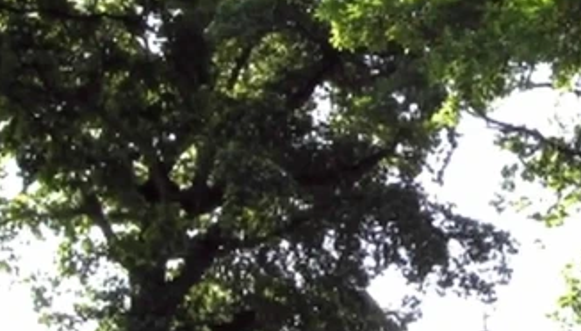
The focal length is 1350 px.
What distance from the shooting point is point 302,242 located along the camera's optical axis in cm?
1882

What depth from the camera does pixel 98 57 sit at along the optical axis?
332 inches

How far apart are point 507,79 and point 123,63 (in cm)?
611

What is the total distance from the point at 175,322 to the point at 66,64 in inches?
405

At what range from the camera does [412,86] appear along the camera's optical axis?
1723cm

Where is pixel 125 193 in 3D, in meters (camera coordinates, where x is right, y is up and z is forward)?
(-1.03, -0.17, 8.62)

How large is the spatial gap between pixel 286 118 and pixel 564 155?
407 centimetres

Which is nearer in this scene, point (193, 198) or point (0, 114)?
point (0, 114)

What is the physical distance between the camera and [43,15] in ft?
27.2

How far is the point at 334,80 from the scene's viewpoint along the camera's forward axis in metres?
19.7

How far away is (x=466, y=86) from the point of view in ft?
44.8

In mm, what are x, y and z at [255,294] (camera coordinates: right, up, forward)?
(-483, -1807, 18982)

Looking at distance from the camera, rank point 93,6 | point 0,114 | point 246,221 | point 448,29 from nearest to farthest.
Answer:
point 0,114
point 93,6
point 448,29
point 246,221

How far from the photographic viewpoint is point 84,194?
8597 mm

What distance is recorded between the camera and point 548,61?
12891 millimetres

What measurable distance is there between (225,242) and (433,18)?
18.8 ft

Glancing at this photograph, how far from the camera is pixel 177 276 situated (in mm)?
19143

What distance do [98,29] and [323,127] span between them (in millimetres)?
10588

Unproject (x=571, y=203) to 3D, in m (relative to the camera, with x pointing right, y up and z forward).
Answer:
(3.88, -0.53, 18.48)

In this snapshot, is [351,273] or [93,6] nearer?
[93,6]

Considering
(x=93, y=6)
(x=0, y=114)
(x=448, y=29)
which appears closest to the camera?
(x=0, y=114)

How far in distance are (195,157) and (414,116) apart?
367cm
